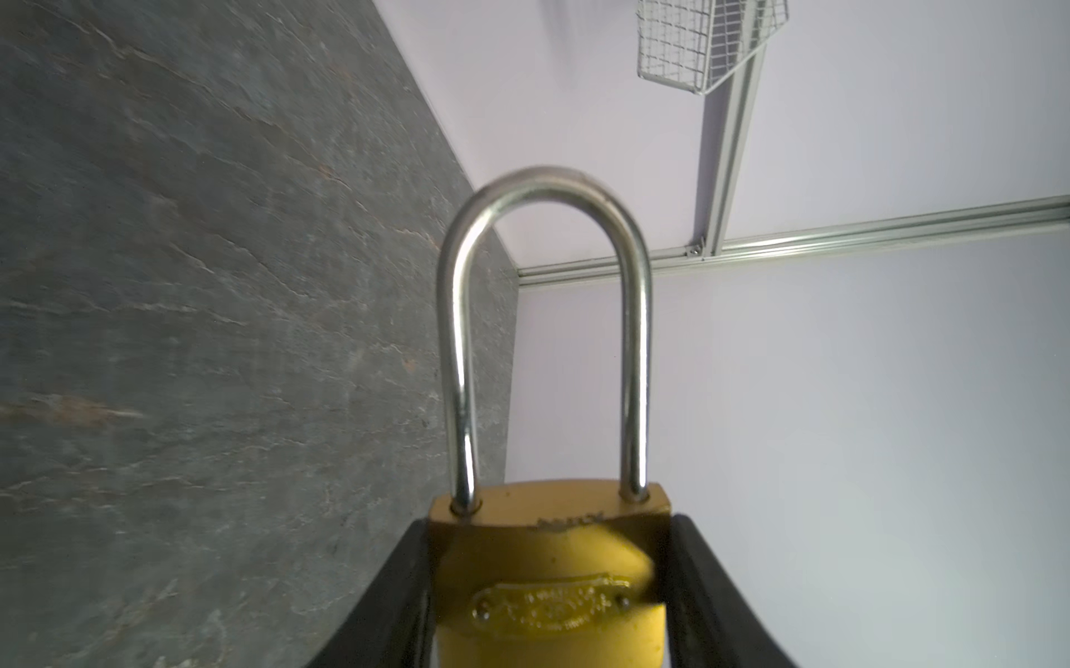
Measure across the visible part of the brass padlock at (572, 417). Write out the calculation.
Real size ≈ 4.4 cm
Opposite edges: (446, 417), (647, 417)
Size in pixels = 647 - 446 = 201 px
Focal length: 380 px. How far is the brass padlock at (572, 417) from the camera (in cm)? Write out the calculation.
Distance from the camera = focal length · real size / size in pixels = 380 · 4.4 / 201 = 8.3 cm
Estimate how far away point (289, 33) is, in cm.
28.2
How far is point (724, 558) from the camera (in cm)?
56.8
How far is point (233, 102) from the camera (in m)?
0.24
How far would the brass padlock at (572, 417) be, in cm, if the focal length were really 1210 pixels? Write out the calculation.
Distance from the camera = focal length · real size / size in pixels = 1210 · 4.4 / 201 = 26.5 cm
